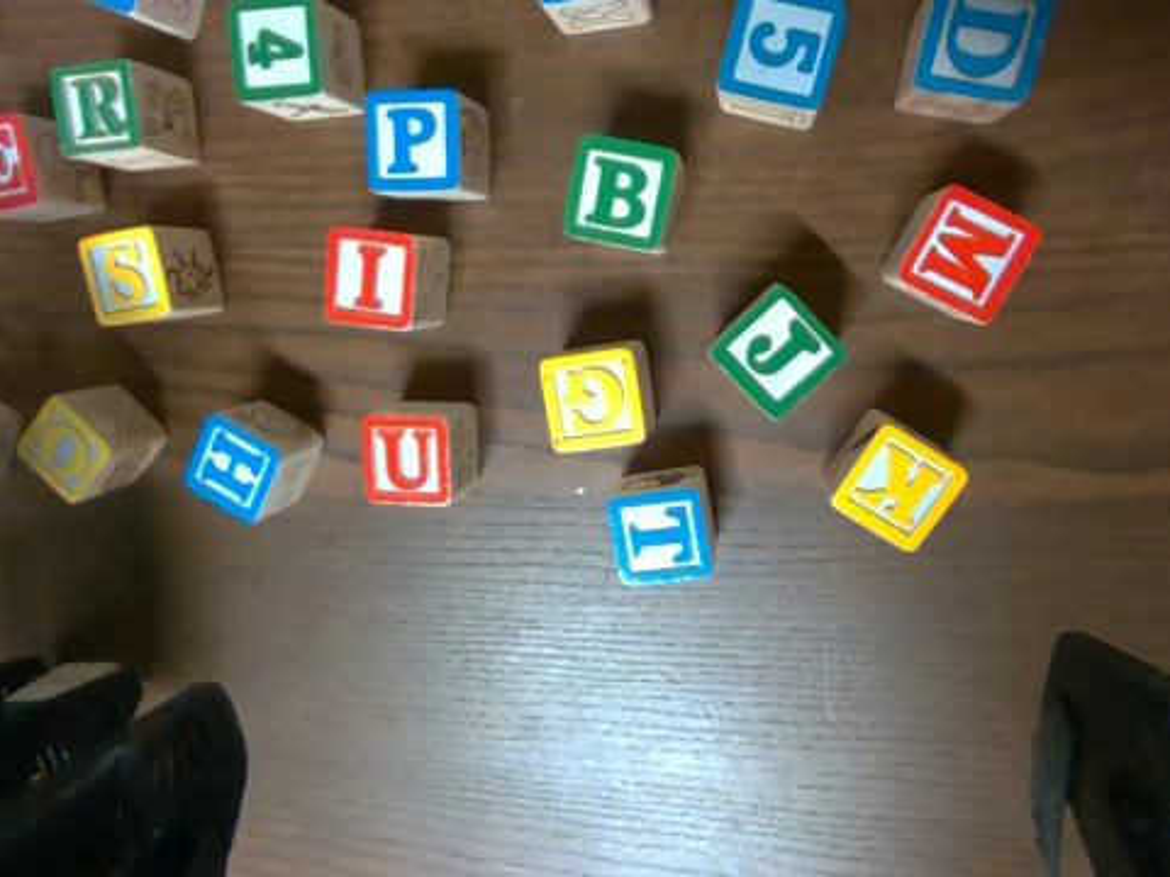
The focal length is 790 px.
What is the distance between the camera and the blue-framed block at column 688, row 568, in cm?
About 25.3 centimetres.
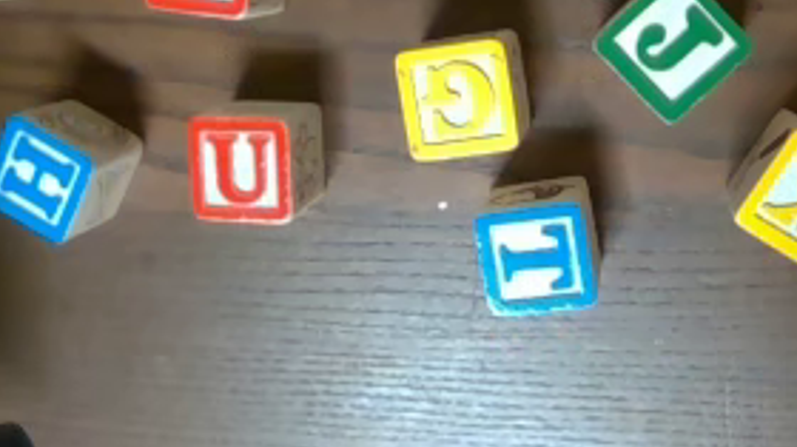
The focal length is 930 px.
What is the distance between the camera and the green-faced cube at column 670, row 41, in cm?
About 23.7 centimetres.
